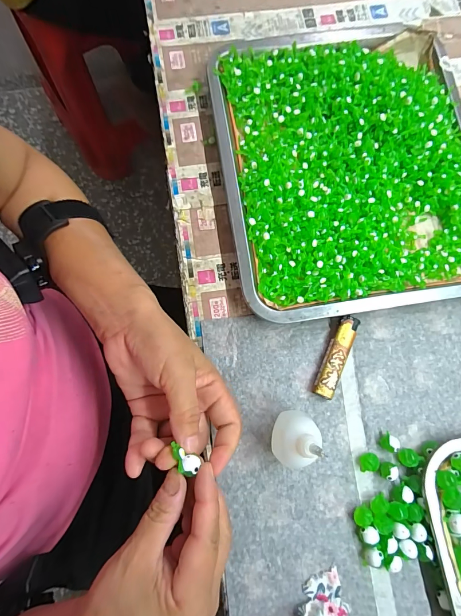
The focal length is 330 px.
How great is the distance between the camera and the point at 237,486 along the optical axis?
275 millimetres

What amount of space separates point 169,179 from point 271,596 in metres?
0.402

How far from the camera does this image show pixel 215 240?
34.0cm

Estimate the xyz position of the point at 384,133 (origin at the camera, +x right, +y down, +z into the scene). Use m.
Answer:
(0.157, -0.172, 0.340)

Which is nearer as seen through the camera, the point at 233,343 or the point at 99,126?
the point at 233,343

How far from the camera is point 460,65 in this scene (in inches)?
15.53

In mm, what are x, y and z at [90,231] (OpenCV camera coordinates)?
(-119, -63, 298)

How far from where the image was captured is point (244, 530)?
265 mm

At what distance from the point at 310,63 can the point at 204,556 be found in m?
0.460

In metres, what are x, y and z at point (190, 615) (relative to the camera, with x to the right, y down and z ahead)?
(-0.023, 0.180, 0.175)

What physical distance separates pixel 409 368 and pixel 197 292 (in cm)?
21.8

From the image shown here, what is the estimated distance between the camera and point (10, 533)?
0.933 feet

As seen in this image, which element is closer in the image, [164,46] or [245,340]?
[245,340]

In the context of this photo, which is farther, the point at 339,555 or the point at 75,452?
the point at 75,452

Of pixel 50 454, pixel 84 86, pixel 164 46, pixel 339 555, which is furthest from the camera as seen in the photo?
pixel 84 86

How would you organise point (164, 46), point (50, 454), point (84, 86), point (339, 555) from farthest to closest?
1. point (84, 86)
2. point (164, 46)
3. point (50, 454)
4. point (339, 555)

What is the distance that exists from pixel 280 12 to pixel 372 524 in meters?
0.562

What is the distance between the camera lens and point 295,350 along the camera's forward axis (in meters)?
0.305

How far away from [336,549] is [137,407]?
0.211m

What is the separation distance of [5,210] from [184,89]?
0.750ft

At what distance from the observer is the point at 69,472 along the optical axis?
0.304 meters

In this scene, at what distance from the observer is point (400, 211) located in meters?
0.333

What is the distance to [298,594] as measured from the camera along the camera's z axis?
0.249 meters
